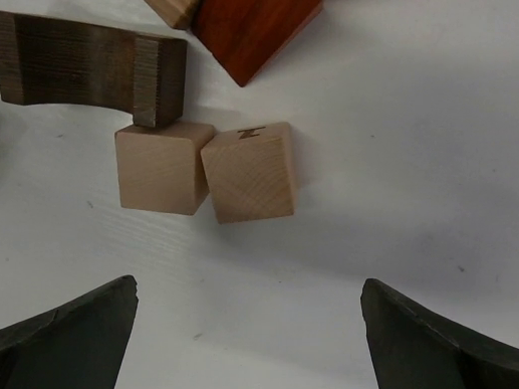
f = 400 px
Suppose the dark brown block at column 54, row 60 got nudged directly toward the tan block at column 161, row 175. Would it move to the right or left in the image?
Right
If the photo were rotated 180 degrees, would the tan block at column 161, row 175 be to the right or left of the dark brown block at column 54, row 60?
Left
